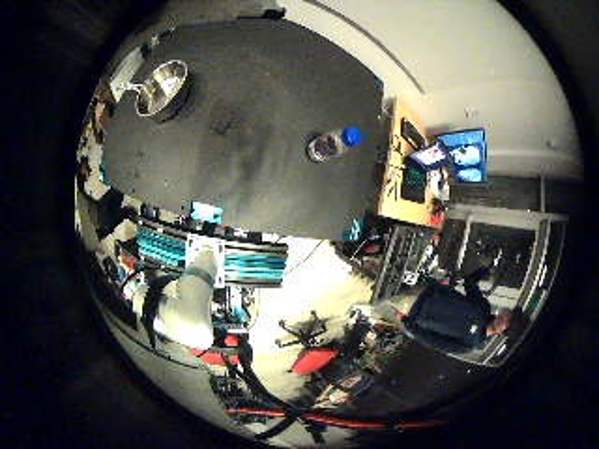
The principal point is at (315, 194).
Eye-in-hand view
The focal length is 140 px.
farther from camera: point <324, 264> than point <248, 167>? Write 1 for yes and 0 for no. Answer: 1
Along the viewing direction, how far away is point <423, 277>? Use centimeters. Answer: 91.7
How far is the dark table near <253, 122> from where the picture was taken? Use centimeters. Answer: 37.8
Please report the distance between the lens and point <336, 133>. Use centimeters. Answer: 31.4
